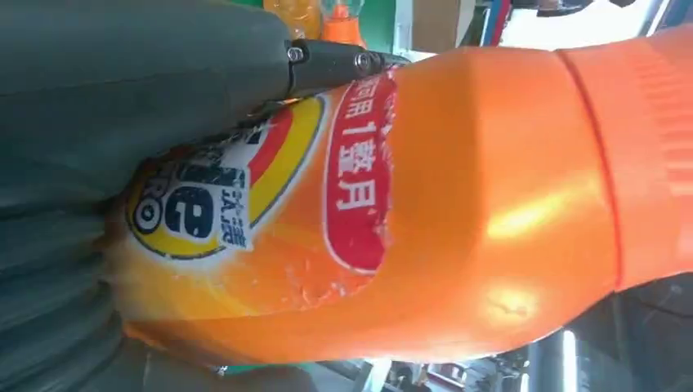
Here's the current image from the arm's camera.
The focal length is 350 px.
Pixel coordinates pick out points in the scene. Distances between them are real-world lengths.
Between the point at (287, 216) and the point at (297, 203), the distance is 0.004 metres.
The distance between the lens and the point at (297, 203) is 0.087 metres.
The camera sees the point at (287, 216) at a depth of 0.088 metres.
From the look of it, the point at (248, 281) is 0.092 metres from the camera.
